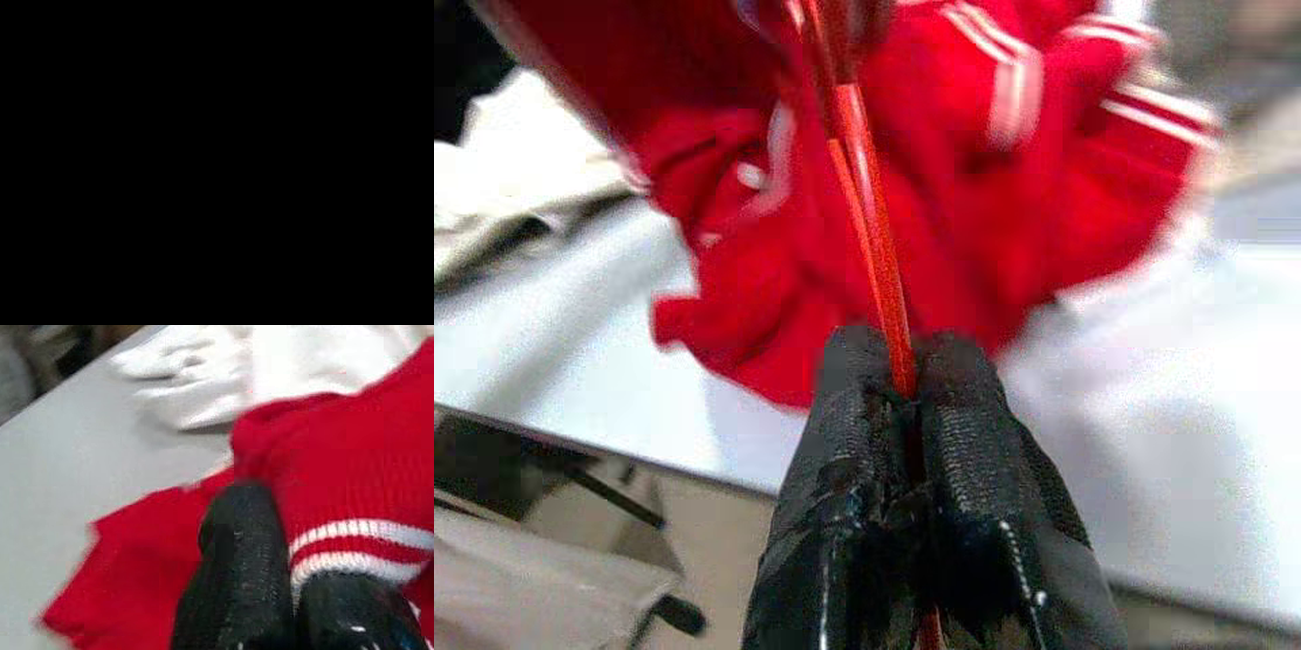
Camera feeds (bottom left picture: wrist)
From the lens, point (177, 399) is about 43.9 centimeters away.
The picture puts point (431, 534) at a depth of 7.1 centimeters.
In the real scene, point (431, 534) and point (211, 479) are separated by 28.7 centimeters, point to point.
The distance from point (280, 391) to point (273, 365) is 3.4 centimeters.
